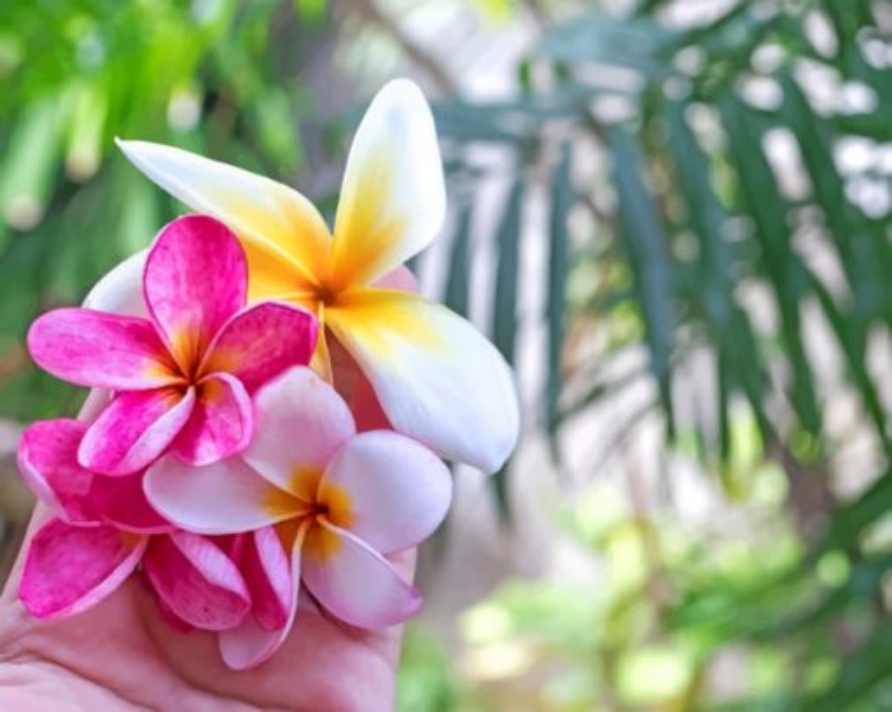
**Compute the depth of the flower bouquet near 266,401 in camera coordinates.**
428 mm from the camera.

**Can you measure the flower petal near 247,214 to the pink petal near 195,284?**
Best guess: 21 mm.

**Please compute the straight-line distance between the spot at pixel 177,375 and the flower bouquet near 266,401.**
roughly 21 mm

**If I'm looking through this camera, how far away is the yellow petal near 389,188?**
I'd estimate 449 mm.

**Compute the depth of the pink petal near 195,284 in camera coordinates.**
It's 433 mm away.

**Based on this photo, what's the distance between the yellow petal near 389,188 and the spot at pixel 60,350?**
Straight line: 78 mm.

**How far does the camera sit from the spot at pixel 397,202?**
Approximately 448 mm.

